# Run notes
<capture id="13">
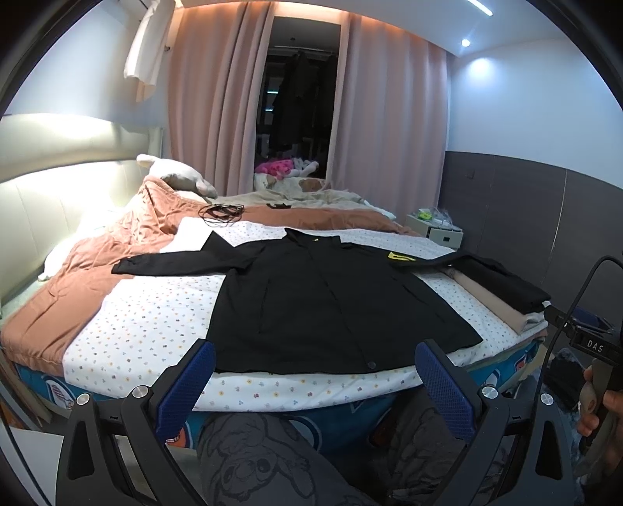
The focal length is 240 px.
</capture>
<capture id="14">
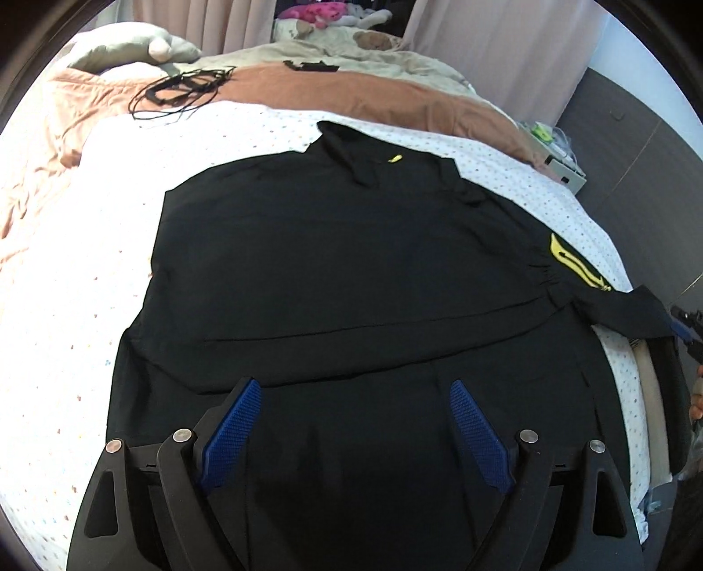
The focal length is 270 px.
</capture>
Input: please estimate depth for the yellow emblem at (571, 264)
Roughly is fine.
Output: Depth: 376 millimetres.
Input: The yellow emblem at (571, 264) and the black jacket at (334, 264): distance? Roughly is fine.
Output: Roughly 445 millimetres.
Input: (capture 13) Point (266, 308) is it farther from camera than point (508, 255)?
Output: no
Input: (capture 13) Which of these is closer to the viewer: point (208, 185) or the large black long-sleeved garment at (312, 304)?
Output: The large black long-sleeved garment at (312, 304), it seems.
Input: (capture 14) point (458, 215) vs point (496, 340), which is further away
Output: Point (458, 215) lies farther out.
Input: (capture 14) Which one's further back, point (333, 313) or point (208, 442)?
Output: It would be point (333, 313).
